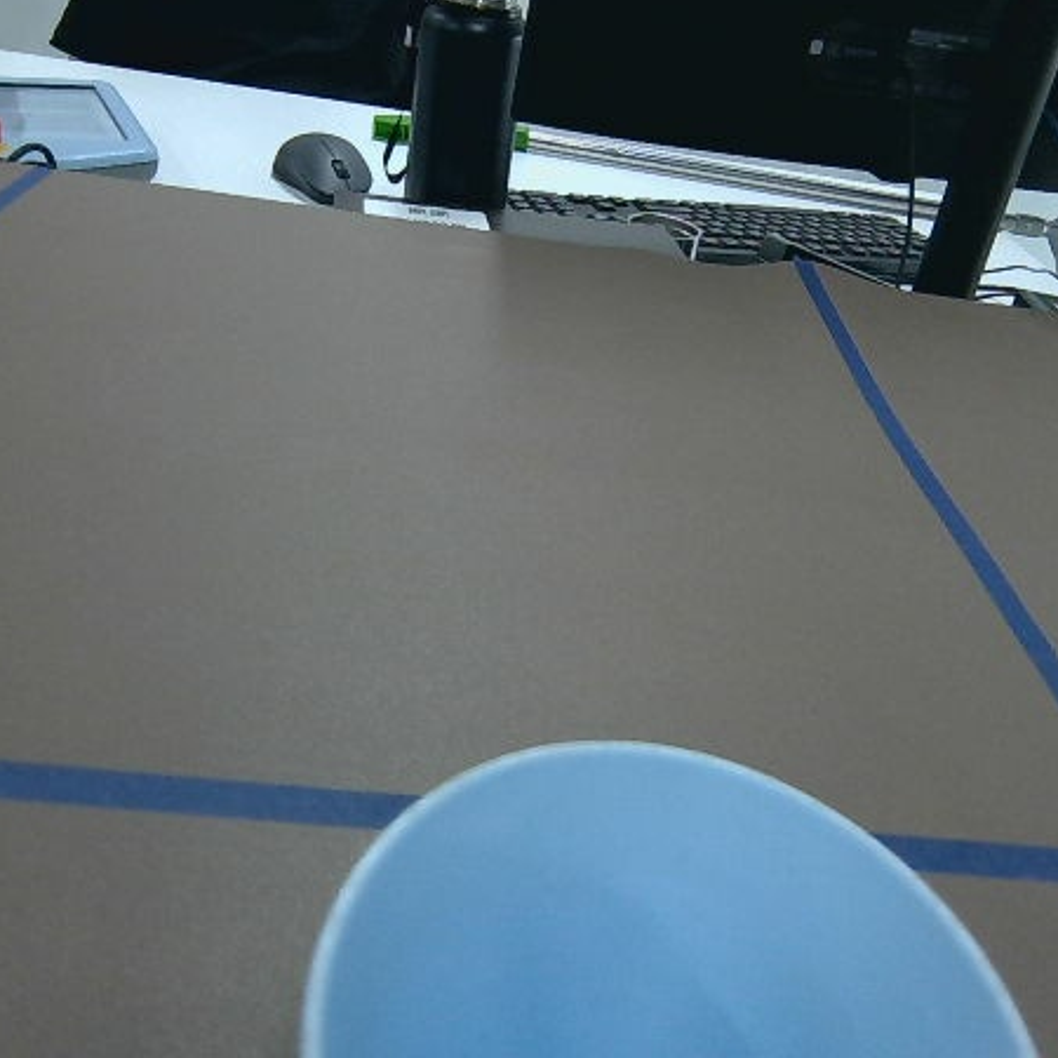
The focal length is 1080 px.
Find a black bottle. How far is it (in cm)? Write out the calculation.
Pixel: (473, 17)
Edges: (417, 66), (513, 75)
Apparent size = √((513 - 417)² + (75 - 66)²) = 96 px
Physical size ≈ 6.0 cm
Distance from the camera = focal length · physical size / apparent size = 1080 · 6.0 / 96 = 67.5 cm
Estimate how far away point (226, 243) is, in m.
0.494
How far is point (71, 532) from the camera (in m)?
0.300
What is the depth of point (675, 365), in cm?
45.7
